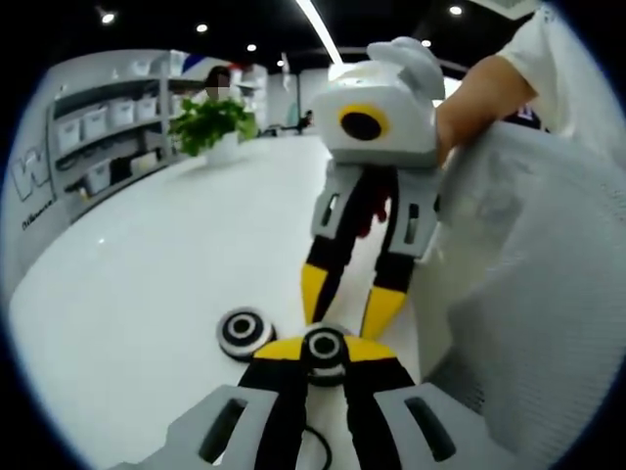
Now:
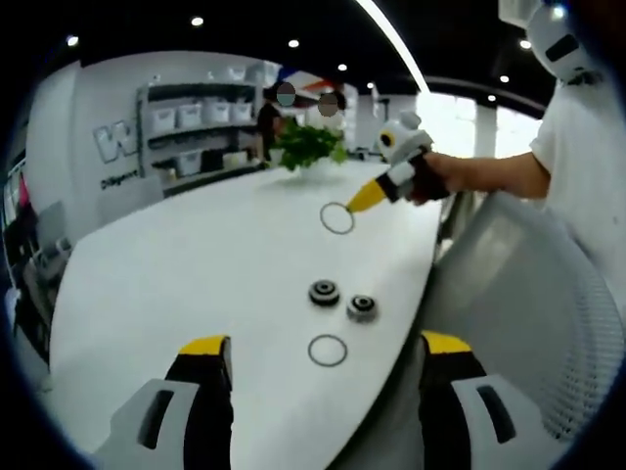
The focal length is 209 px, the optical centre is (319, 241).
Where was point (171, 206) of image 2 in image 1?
[73, 232]
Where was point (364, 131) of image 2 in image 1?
[275, 109]
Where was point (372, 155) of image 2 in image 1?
[285, 129]
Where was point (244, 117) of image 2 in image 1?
[149, 114]
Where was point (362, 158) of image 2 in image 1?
[274, 134]
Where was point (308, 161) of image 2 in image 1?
[211, 139]
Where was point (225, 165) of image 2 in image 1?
[133, 172]
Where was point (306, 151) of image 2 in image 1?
[208, 127]
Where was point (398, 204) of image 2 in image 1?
[325, 168]
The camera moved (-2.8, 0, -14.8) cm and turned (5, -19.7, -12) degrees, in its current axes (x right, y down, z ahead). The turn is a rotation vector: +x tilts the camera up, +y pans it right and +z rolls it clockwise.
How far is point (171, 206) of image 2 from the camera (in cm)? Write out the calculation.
In image 1: (73, 232)
Lens distortion: too large to triangulate
Depth by eye ≈ 75.5 cm
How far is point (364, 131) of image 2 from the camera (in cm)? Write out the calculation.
In image 1: (275, 109)
Lens distortion: too large to triangulate
Depth by eye ≈ 463.5 cm
